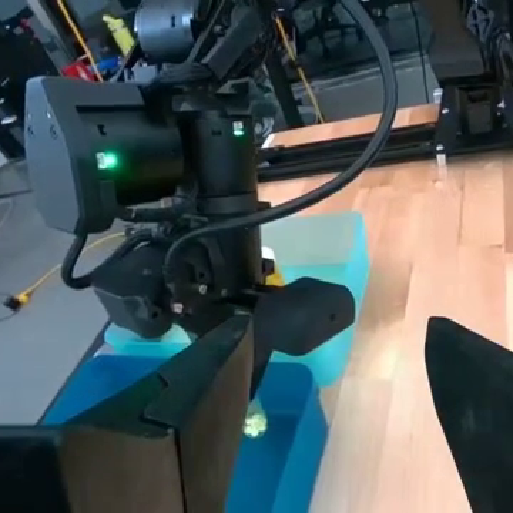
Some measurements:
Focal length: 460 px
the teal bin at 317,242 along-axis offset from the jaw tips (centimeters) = 41.7
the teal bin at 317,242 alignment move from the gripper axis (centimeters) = 0.7 right / 10.8 down
